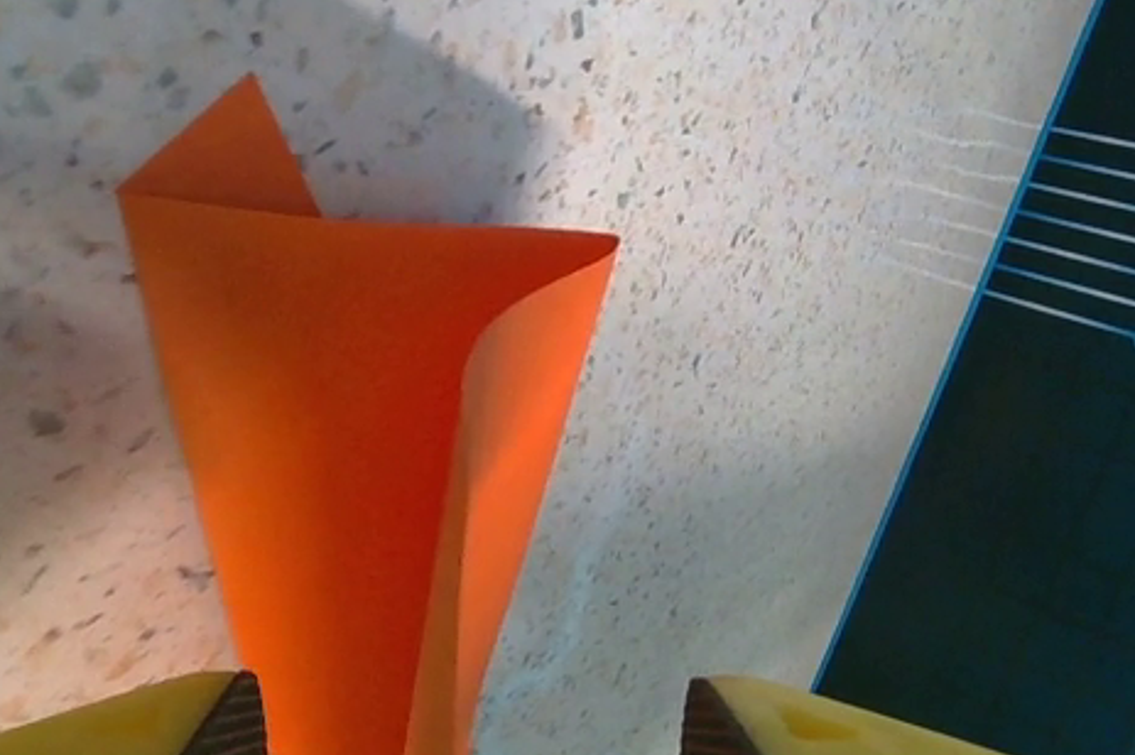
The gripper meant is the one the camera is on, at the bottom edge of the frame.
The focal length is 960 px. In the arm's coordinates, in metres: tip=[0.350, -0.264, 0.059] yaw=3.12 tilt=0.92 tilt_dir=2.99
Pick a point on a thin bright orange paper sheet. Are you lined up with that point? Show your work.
Thin bright orange paper sheet: at (373, 376)
Where the gripper would land, going straight down: (223, 556)
Offset right in the image ≈ 0.016 m
Offset up in the image ≈ 0.022 m
Image right, in the arm's axes = (cos(yaw), sin(yaw)) = (cos(3.12), sin(3.12)) = (-1.000, 0.022)
Image up, in the arm's axes = (-sin(yaw), cos(yaw)) = (-0.022, -1.000)
Move = offset right · image right + offset up · image up = 0.016 · (-1.000, 0.022) + 0.022 · (-0.022, -1.000) = (-0.016, -0.022) m
New position = tip + move = (0.350, -0.264) + (-0.016, -0.022) = (0.334, -0.286) m
Distance to move = √((-0.016)² + (-0.022)²) = 0.027 m
Lined up (within 0.02 m)? 0.027 ≥ 0.02, so no
